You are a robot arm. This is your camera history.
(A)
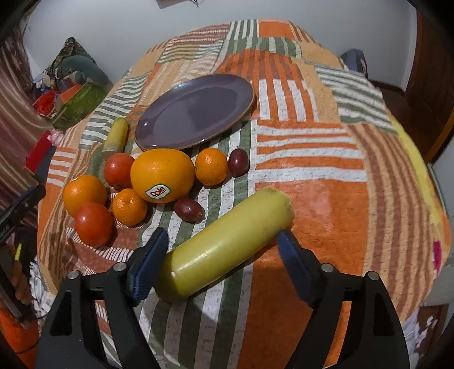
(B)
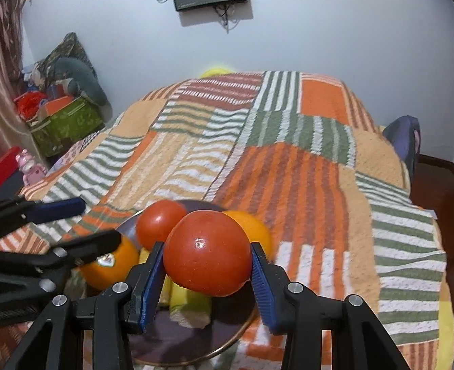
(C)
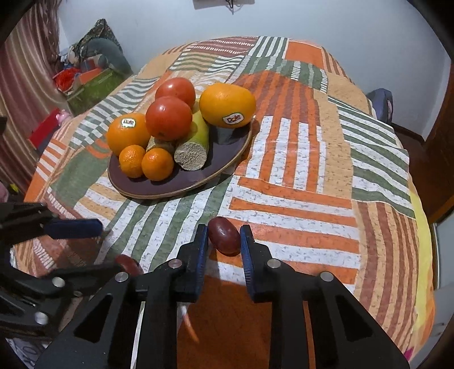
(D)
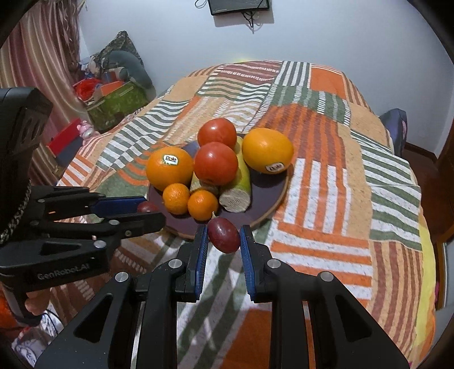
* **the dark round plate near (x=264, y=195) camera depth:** 200 mm
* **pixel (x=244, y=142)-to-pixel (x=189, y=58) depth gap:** 911 mm
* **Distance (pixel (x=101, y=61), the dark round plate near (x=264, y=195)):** 1853 mm
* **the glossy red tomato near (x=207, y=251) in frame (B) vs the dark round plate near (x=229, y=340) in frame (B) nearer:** The glossy red tomato
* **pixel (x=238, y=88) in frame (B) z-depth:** 492 mm
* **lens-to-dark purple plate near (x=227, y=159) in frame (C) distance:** 166 mm
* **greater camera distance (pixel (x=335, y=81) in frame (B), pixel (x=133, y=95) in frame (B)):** Pixel (x=133, y=95) in frame (B)
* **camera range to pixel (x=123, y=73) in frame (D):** 1118 mm
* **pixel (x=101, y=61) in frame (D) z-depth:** 1004 mm
